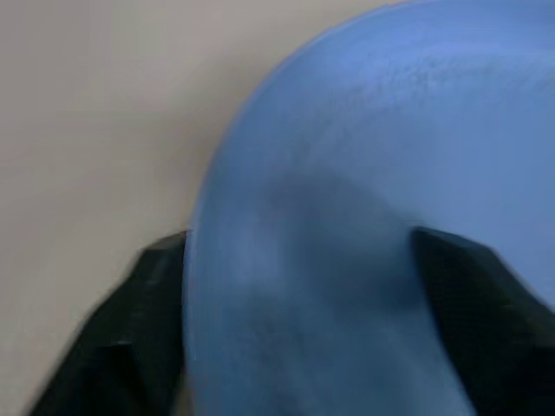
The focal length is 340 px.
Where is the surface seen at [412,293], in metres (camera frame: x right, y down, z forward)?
(0.038, 0.023, 0.095)

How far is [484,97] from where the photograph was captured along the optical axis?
119 millimetres

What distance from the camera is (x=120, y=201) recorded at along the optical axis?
96 millimetres

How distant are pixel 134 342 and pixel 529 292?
7.5cm

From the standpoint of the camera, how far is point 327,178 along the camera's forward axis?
10.5 centimetres

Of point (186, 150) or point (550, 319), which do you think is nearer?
point (550, 319)

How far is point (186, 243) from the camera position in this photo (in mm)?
87

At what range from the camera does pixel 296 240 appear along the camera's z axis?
10.0 cm

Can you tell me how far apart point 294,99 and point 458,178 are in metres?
0.058

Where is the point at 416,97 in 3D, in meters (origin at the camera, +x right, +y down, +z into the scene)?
(0.048, -0.038, 0.116)

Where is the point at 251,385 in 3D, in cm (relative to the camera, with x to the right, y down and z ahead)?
(-0.6, 4.3, 8.4)

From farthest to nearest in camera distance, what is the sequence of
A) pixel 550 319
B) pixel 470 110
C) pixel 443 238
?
pixel 470 110 > pixel 443 238 > pixel 550 319

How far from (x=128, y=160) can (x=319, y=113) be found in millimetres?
61

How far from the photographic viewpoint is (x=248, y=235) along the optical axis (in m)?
0.096

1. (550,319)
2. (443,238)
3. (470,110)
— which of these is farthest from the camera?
(470,110)

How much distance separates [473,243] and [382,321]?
0.101 feet

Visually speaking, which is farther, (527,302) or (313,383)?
(313,383)

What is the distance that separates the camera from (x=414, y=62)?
0.116 metres

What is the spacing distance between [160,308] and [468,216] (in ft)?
0.301

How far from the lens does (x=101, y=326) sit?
0.207 feet

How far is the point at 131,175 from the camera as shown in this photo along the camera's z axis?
0.330ft

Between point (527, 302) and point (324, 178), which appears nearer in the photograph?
point (527, 302)

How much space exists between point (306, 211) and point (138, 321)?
55 millimetres
